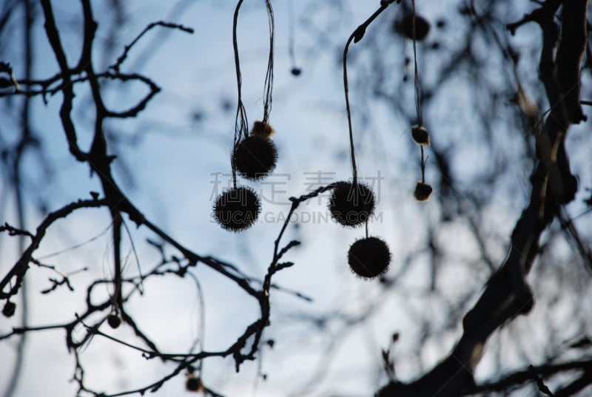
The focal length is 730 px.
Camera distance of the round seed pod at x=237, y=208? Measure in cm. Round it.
44
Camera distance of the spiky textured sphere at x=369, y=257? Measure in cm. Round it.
42
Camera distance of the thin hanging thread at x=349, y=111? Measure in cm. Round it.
38
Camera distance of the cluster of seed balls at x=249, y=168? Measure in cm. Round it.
43
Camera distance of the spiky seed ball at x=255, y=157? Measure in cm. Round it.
43
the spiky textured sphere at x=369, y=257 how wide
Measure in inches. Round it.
1
